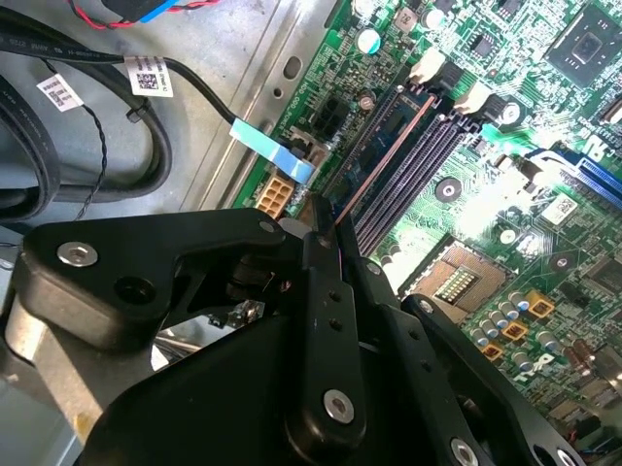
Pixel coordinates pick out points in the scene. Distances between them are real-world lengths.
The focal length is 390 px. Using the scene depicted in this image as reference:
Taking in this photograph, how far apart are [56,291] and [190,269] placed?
0.030 meters

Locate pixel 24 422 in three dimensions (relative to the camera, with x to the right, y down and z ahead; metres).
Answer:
(-0.123, 0.082, 0.164)

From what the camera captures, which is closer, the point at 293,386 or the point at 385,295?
the point at 293,386

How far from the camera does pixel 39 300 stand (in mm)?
64

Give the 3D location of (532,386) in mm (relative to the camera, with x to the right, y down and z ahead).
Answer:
(137, 96, 235)

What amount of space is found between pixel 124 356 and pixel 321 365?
0.035m

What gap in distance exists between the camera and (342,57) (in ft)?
0.478

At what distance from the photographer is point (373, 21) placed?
14.0cm

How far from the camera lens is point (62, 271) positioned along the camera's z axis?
64 mm

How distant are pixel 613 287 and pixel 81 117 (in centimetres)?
27.2

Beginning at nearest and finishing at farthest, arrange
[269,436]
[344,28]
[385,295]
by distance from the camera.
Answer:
[269,436] < [385,295] < [344,28]

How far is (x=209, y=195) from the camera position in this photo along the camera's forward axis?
186 millimetres

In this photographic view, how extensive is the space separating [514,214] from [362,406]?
14.7cm

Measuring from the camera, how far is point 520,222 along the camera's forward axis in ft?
0.592

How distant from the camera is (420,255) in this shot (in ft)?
0.619

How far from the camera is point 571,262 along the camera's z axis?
0.626 ft

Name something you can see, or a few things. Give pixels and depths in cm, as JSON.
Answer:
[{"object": "white latches", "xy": [428, 68], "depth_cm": 13.4}]
